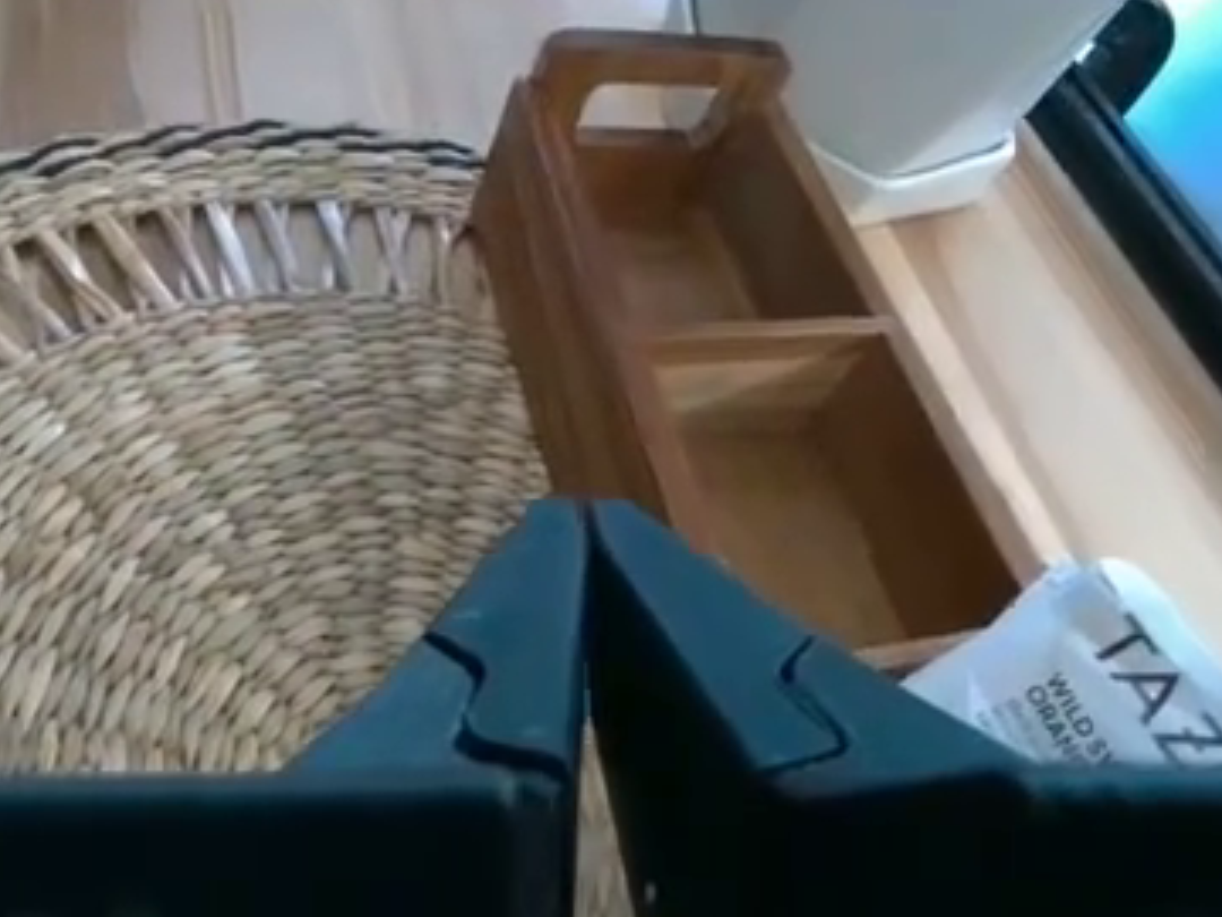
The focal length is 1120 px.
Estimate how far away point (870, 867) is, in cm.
4.8
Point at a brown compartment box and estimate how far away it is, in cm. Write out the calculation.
Location: (724, 399)
Edge pixels: (542, 445), (867, 285)
Size in the image = √((867 - 542)² + (445 - 285)²) = 362 px
Real size ≈ 8.6 cm
Depth = focal length · real size / size in the image = 1120 · 8.6 / 362 = 26.6 cm
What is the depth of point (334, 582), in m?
0.236
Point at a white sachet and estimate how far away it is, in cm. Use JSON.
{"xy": [1087, 677], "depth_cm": 18.0}
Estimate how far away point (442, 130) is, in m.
0.342
